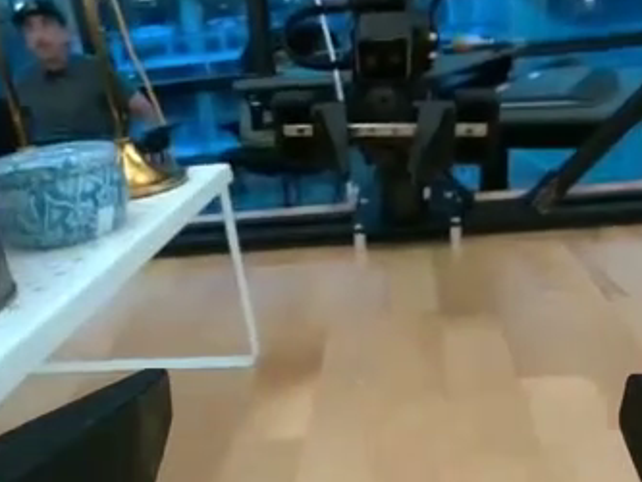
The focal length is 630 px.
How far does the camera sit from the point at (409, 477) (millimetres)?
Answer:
roughly 338 mm
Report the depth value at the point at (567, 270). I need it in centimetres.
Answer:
roughly 58.9 cm
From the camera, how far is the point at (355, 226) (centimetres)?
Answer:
roughly 72.1 cm
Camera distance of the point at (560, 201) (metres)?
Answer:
roughly 0.722 m
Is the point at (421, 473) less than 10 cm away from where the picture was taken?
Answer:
nope
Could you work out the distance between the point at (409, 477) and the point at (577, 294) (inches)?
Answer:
roughly 11.0 in
